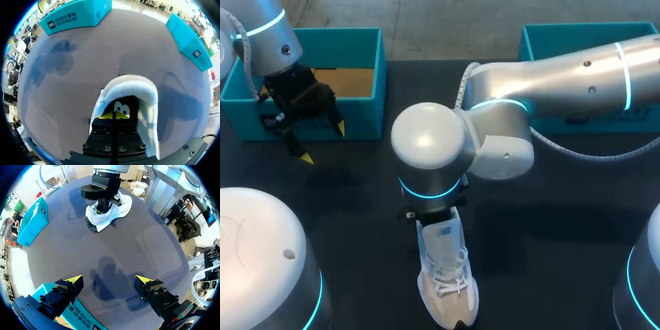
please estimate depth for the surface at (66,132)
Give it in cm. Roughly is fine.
About 13 centimetres.
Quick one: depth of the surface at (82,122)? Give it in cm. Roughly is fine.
Approximately 15 centimetres.
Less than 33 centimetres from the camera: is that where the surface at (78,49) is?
yes
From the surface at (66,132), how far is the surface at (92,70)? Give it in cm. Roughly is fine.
Around 19 centimetres, point to point.
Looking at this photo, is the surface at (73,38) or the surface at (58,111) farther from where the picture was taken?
I'd go with the surface at (73,38).
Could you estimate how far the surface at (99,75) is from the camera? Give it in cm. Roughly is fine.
17 centimetres or so.
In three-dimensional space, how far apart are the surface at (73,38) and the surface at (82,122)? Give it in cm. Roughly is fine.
About 28 centimetres apart.
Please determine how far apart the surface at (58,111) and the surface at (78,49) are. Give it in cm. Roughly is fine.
roughly 20 centimetres
